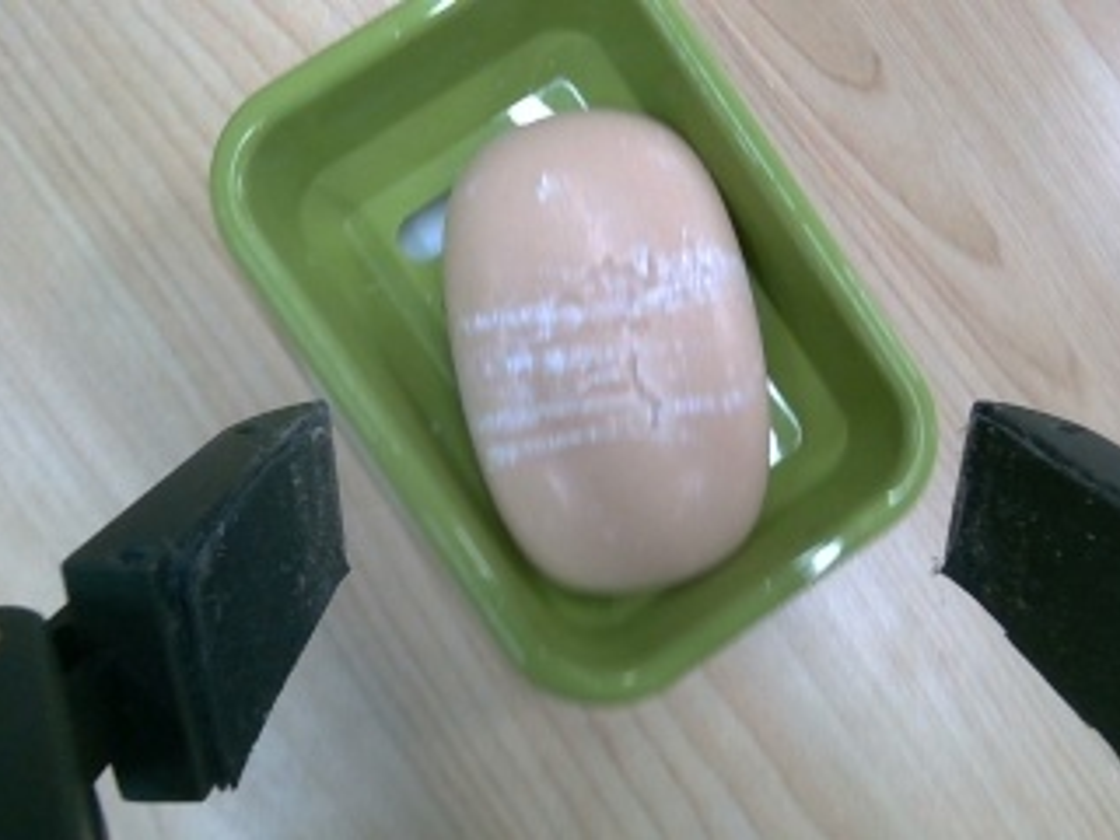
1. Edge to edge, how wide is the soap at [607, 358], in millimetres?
Approx. 52 mm
